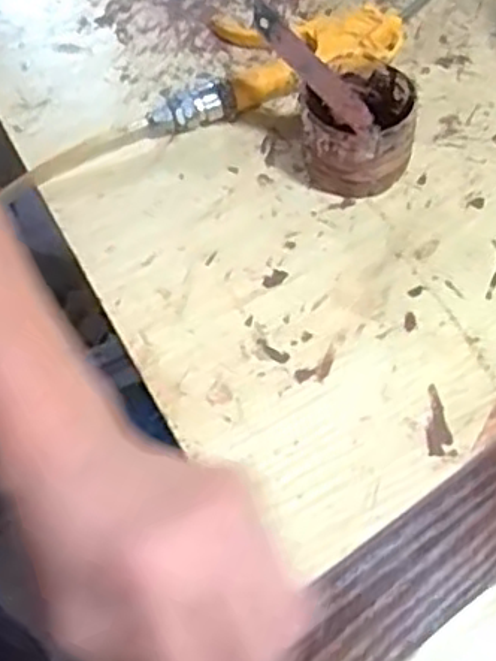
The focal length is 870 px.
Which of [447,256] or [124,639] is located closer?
[124,639]

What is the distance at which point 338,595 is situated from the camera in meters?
0.361

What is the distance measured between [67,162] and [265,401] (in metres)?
0.204

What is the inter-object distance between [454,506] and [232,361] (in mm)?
131

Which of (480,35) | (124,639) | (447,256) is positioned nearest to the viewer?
(124,639)

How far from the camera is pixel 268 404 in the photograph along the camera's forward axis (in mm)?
429

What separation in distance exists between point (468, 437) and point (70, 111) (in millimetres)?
319

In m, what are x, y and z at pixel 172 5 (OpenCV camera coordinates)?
(-0.053, -0.229, 0.596)

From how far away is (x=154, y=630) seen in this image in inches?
11.45

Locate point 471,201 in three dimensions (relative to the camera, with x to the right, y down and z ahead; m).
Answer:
(0.128, -0.074, 0.485)

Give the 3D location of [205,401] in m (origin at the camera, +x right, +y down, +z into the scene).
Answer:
(-0.020, 0.034, 0.430)

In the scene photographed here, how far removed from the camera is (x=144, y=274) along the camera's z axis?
47.4 cm

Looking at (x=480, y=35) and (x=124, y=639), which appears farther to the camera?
(x=480, y=35)

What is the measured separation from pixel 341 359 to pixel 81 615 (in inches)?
7.40

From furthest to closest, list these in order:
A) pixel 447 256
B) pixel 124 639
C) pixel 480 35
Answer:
pixel 480 35, pixel 447 256, pixel 124 639

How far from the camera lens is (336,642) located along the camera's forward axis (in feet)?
1.154

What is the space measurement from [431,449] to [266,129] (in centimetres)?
22.7

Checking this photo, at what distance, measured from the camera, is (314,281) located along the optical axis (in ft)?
1.518

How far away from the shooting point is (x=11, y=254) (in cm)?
37.3

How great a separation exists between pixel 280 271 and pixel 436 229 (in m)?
0.091

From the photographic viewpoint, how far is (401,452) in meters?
0.410

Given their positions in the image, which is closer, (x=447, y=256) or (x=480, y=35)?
(x=447, y=256)

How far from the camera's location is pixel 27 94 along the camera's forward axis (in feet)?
1.836
